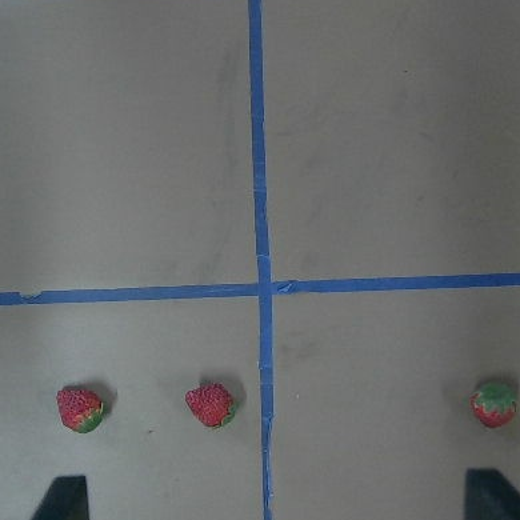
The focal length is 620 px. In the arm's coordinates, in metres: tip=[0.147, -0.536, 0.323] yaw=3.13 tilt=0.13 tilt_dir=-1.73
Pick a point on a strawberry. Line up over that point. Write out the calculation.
Strawberry: at (211, 403)
Going straight down, the gripper lands at: (238, 348)
Gap right in the image ~ -0.022 m
Gap up in the image ~ -0.036 m
Image right, in the arm's axes = (cos(yaw), sin(yaw)) = (cos(3.13), sin(3.13)) = (-1.000, 0.012)
Image up, in the arm's axes = (-sin(yaw), cos(yaw)) = (-0.012, -1.000)
Move = gap right * image right + gap up * image up = -0.022 * (-1.000, 0.012) + (-0.036) * (-0.012, -1.000) = (0.022, 0.036) m
Target = tip + move = (0.147, -0.536) + (0.022, 0.036) = (0.169, -0.500) m
Length of the move = sqrt(0.022**2 + 0.036**2) = 0.042 m
Lined up already (within 0.02 m)? 0.042 >= 0.02, so no
